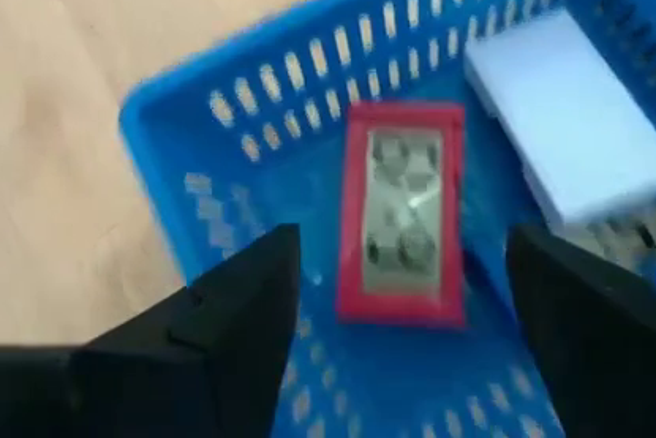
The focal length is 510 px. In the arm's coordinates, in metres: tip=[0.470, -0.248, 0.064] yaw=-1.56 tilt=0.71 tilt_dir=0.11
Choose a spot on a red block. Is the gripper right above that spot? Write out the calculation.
Red block: at (400, 211)
Spot straight below the gripper: (401, 258)
Offset right in the picture ≈ 0.000 m
Offset up in the picture ≈ 0.013 m
Picture right, in the arm's axes = (cos(yaw), sin(yaw)) = (cos(-1.56), sin(-1.56)) = (0.011, -1.000)
Picture up, in the arm's axes = (-sin(yaw), cos(yaw)) = (1.000, 0.011)
Move = offset right · picture right + offset up · picture up = 0.000 · (0.011, -1.000) + 0.013 · (1.000, 0.011) = (0.013, 0.000) m
Goal = tip + move = (0.470, -0.248) + (0.013, 0.000) = (0.483, -0.248) m
Distance to move = √(0.013² + 0.000²) = 0.013 m
Lined up (within 0.02 m)? 0.013 < 0.02, so yes
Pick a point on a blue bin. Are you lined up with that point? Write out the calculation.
Blue bin: at (241, 122)
Spot straight below the gripper: (401, 258)
Offset right in the picture ≈ -0.041 m
Offset up in the picture ≈ 0.034 m
Picture right, in the arm's axes = (cos(yaw), sin(yaw)) = (cos(-1.56), sin(-1.56)) = (0.011, -1.000)
Picture up, in the arm's axes = (-sin(yaw), cos(yaw)) = (1.000, 0.011)
Move = offset right · picture right + offset up · picture up = -0.041 · (0.011, -1.000) + 0.034 · (1.000, 0.011) = (0.034, 0.041) m
Goal = tip + move = (0.470, -0.248) + (0.034, 0.041) = (0.504, -0.207) m
Distance to move = √(0.034² + 0.041²) = 0.053 m
Lined up (within 0.02 m)? 0.053 ≥ 0.02, so no
